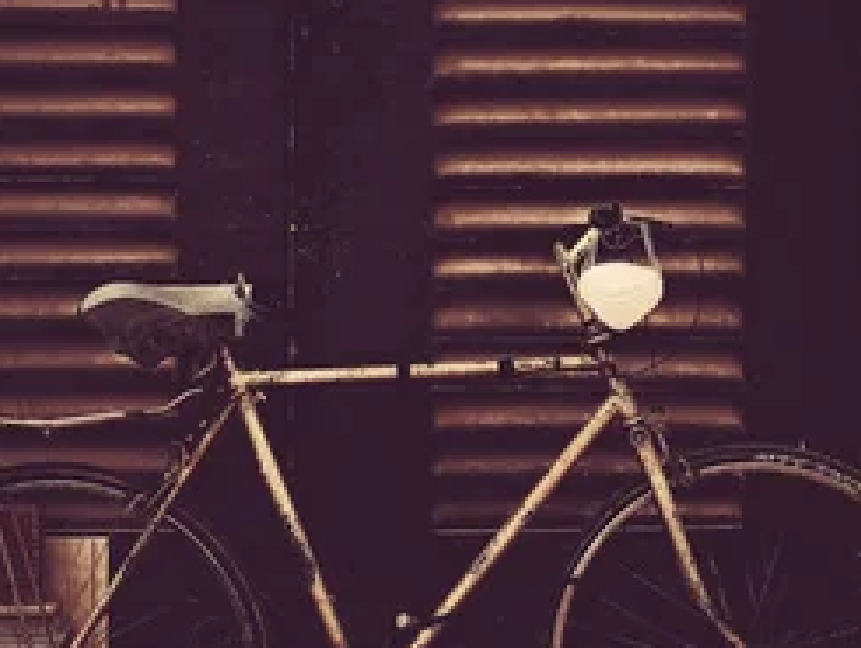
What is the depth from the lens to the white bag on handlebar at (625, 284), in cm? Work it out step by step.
Opposite edges: (624, 220), (624, 335)
Actual size across the view ~ 23.9 cm
Size in pixels = 335 - 220 = 115 px
Focal length ~ 1680 px
Depth = focal length * actual size / size in pixels = 1680 * 23.9 / 115 = 349.1 cm
